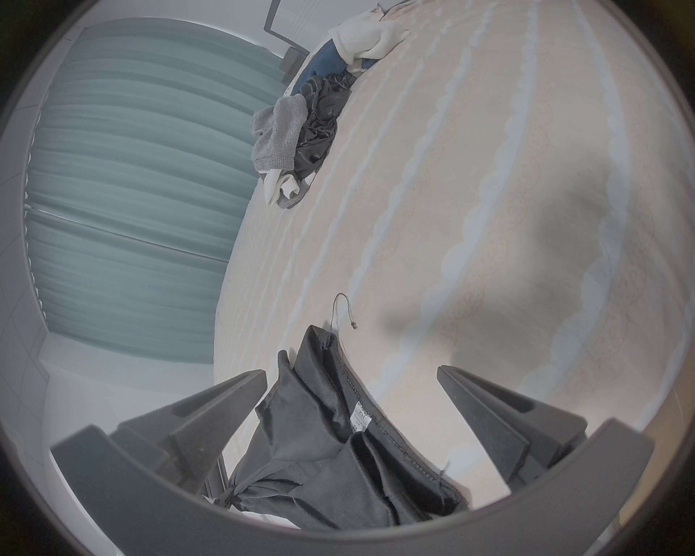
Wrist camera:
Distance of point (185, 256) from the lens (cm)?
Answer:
132.4 cm
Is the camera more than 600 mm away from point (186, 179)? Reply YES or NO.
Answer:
YES
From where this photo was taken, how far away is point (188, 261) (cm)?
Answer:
135.7 cm
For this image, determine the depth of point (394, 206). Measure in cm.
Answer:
15.7 cm
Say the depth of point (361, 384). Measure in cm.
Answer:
14.4 cm
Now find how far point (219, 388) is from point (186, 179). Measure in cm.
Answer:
169.3 cm
